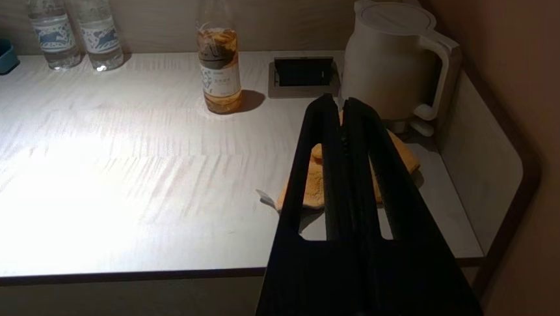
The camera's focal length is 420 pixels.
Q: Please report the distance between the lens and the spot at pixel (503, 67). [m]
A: The depth is 0.464 m.
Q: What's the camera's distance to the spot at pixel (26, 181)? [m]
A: It's about 0.625 m away.
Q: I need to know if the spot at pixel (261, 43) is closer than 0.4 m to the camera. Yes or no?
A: No.
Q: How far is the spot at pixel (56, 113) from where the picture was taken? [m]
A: 0.744 m, roughly.
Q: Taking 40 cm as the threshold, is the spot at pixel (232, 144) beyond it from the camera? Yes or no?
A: Yes.
